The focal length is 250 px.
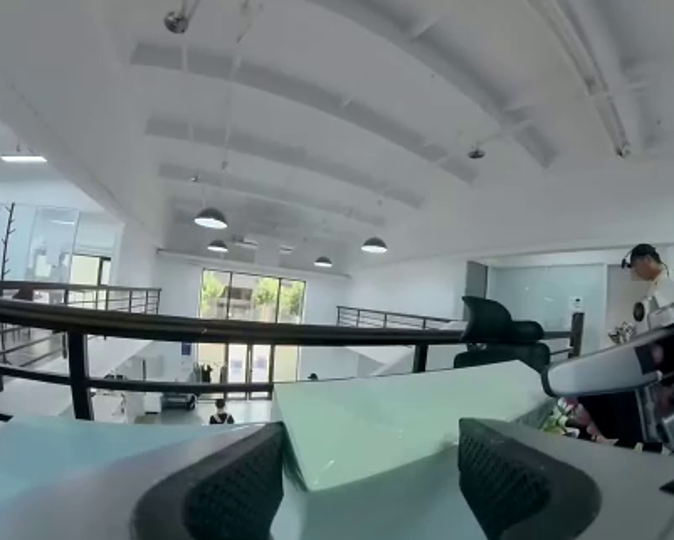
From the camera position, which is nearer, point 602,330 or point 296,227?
point 602,330

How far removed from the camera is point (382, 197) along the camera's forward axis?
558.3 cm

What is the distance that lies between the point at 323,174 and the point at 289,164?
0.669 metres

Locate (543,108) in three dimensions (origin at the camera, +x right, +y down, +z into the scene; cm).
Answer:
(247.4, -212.0, 228.9)

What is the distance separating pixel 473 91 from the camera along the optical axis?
236.3 cm

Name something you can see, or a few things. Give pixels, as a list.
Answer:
- pale slab (394, 421)

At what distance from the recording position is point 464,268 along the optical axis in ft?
15.892

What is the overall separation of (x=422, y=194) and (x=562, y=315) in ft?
13.273

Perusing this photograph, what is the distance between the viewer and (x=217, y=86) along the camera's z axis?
9.880ft

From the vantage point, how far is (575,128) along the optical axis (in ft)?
7.567

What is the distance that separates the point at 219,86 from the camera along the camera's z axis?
3016 millimetres

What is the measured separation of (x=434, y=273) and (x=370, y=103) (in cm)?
365.5

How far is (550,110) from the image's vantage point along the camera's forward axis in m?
2.254

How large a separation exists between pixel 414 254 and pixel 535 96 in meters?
4.134

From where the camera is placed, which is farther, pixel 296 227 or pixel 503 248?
pixel 296 227

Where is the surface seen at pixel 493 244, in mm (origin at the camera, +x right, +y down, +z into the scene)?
(2763, -507, 4003)

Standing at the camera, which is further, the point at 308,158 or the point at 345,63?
the point at 308,158

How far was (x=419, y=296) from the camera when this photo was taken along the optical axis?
5664 millimetres
